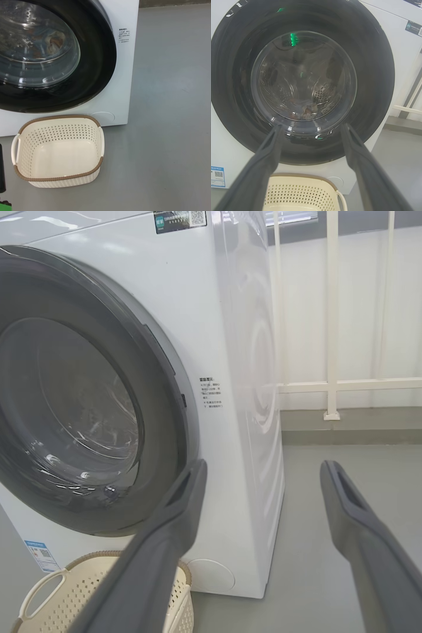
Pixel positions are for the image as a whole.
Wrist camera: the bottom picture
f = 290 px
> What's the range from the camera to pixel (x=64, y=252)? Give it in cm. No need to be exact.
The depth is 40 cm.
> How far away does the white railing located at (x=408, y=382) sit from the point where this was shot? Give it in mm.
It's 979 mm away.
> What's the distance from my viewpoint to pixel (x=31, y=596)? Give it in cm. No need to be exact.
Looks like 55 cm.
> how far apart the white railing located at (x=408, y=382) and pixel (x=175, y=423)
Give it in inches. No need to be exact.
Somewhere around 39 in.
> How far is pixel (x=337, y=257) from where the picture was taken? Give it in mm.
Roughly 899 mm from the viewpoint.
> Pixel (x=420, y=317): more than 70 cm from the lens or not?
yes
